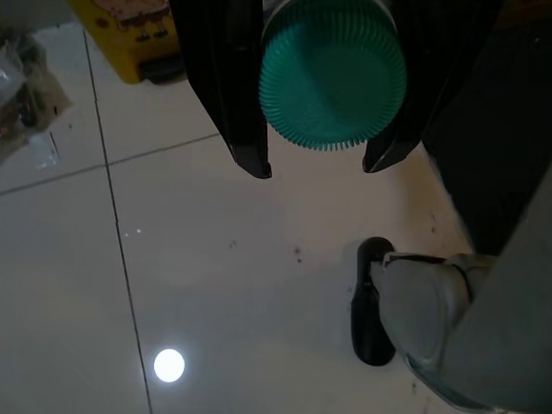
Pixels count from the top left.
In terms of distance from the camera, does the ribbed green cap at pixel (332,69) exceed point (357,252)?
no
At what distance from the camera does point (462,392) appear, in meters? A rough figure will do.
0.25m
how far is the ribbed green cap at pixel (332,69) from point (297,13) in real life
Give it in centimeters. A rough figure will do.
1cm
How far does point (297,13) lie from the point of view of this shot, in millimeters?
67mm
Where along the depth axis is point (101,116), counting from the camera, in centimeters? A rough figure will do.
69cm
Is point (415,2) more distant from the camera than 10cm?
no
